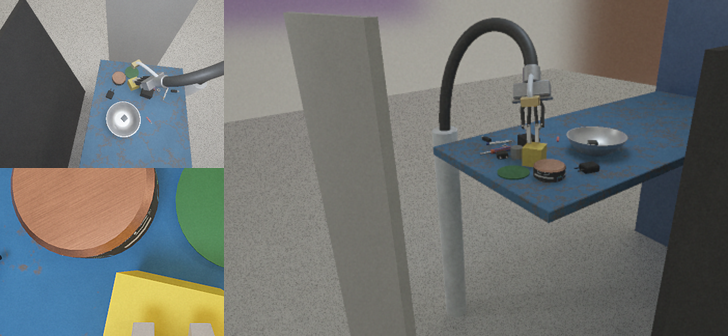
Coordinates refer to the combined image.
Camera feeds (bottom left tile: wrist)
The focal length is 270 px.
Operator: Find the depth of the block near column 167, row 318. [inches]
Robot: ~4.6in
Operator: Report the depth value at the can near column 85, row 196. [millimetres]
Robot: ~152mm
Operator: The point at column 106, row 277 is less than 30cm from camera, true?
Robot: yep
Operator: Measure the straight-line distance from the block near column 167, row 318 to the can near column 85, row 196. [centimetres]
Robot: ~7.9cm
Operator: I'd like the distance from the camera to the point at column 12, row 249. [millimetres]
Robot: ~202mm
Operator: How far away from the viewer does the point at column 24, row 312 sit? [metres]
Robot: ~0.197m
